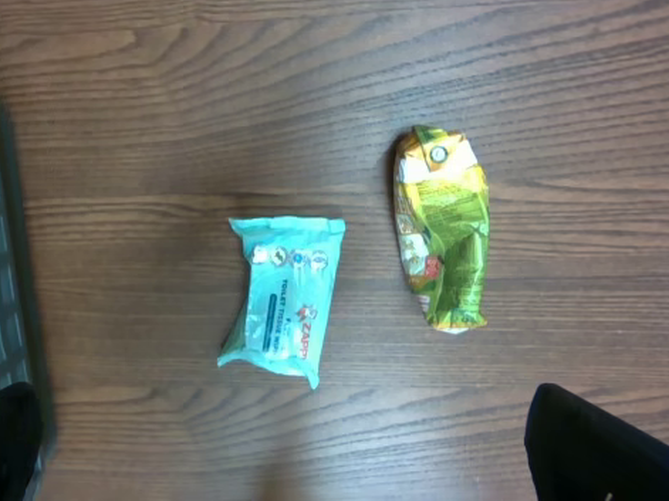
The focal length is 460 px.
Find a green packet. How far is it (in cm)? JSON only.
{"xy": [439, 176], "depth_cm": 28.9}
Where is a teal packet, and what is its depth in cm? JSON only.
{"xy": [291, 244], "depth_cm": 33.9}
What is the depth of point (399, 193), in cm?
31.2
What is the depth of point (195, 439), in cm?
39.9
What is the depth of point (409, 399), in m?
0.374
